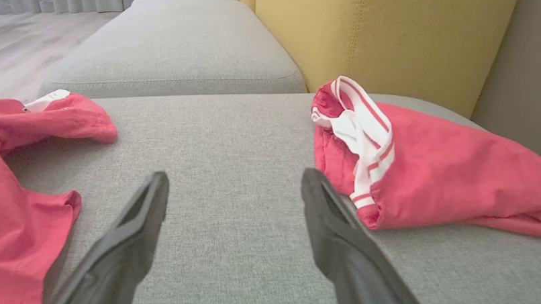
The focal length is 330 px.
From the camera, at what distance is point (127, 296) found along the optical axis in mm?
71

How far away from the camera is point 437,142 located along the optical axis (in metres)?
0.309

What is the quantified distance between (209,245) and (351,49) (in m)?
0.507

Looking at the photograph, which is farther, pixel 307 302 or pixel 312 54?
pixel 312 54

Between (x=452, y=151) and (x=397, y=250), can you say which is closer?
(x=397, y=250)

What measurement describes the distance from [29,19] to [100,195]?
377.4 centimetres

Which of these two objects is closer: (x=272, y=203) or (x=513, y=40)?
(x=272, y=203)

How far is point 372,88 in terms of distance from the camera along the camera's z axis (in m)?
0.643

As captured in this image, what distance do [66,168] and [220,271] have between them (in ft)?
0.553

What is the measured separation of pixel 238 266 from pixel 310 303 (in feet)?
0.157

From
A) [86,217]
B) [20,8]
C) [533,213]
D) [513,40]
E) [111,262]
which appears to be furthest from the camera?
[20,8]

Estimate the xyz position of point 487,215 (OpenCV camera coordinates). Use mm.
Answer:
(159, 47, 261)

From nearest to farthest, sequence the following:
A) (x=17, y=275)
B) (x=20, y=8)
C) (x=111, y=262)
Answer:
(x=111, y=262)
(x=17, y=275)
(x=20, y=8)

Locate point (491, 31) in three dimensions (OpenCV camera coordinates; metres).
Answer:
(0.389, -0.213, 0.625)

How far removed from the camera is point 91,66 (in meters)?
0.638

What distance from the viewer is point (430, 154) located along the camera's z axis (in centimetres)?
28.9

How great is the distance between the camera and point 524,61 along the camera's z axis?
623 mm

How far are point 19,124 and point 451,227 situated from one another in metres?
0.335

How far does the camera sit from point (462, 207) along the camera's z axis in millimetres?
251

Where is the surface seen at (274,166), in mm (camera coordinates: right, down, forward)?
(3, 13, 300)

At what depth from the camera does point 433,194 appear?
9.82 inches

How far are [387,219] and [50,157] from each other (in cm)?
28.5

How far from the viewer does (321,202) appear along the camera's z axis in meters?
0.093
